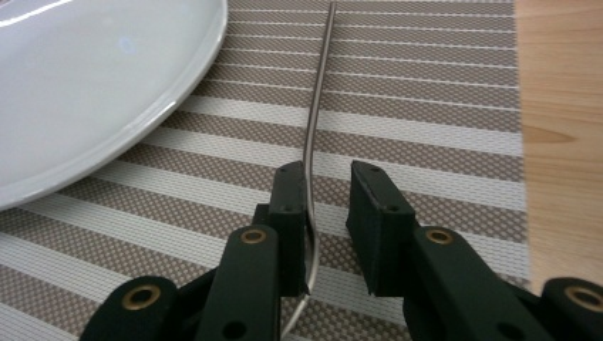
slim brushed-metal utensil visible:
Yes
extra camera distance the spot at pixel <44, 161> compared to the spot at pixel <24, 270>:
2.5 cm
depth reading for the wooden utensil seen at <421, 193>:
No wooden utensil visible
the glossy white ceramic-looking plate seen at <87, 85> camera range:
17.6 cm
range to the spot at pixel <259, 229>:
7.1 cm
